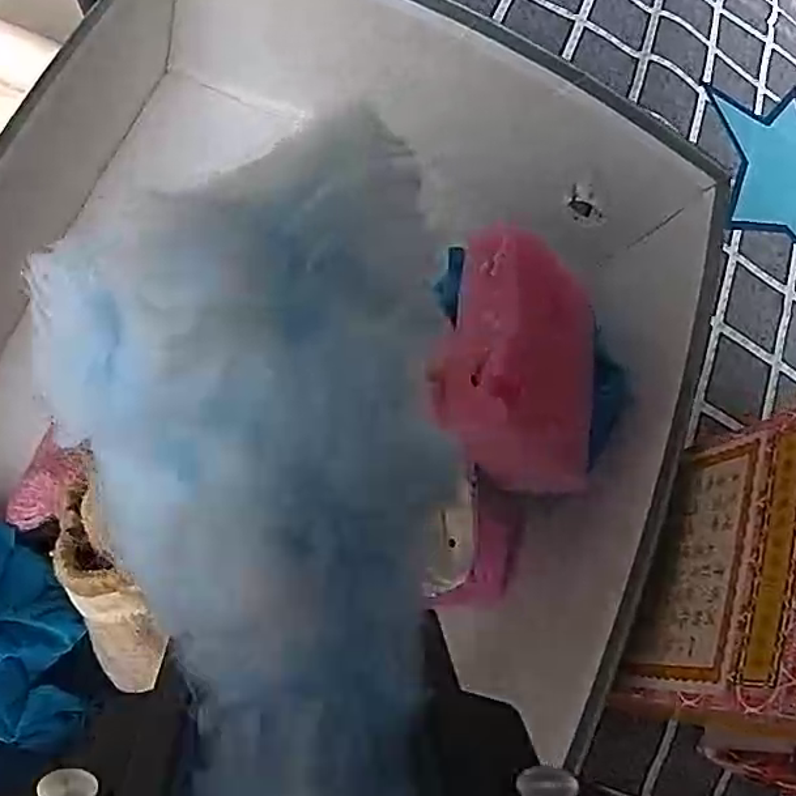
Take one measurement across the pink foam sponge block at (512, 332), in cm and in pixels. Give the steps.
Real size: about 7.6 cm
Edges: (510, 487), (515, 227)
Size in the image = sqrt((515 - 510)^2 + (487 - 227)^2) = 260 px
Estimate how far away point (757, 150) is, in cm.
36.7
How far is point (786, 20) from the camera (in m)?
0.40
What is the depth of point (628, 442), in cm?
23.4
